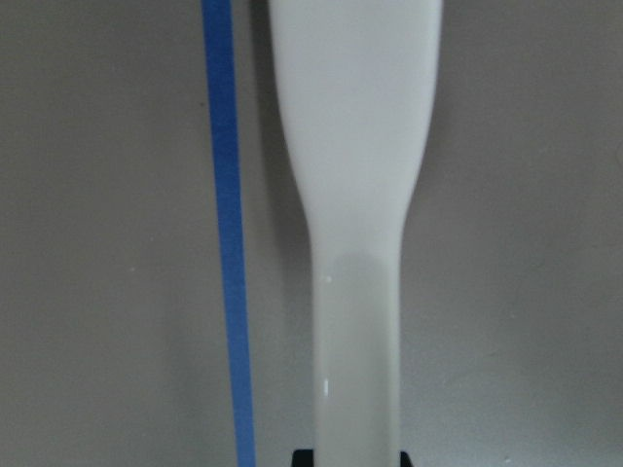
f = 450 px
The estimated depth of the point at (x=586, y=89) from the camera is 17cm.
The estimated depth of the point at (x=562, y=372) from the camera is 22cm.
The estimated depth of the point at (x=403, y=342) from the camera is 22cm.
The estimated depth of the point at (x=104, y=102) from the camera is 16cm.
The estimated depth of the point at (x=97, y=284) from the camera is 20cm.
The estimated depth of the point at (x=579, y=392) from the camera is 23cm.
